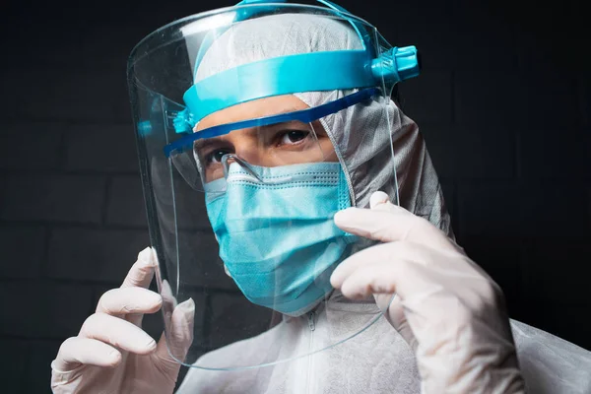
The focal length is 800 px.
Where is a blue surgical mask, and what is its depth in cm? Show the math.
Position in the image: (281, 231)
Endpoints: (269, 168), (296, 314)
Size in the image = sqrt((296 - 269)^2 + (314 - 168)^2) = 148 px
True size: about 12.5 cm
Depth = focal length * true size / size in the image = 800 * 12.5 / 148 = 67.6 cm
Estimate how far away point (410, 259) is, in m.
0.60
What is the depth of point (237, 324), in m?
0.69
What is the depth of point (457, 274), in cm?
59.6
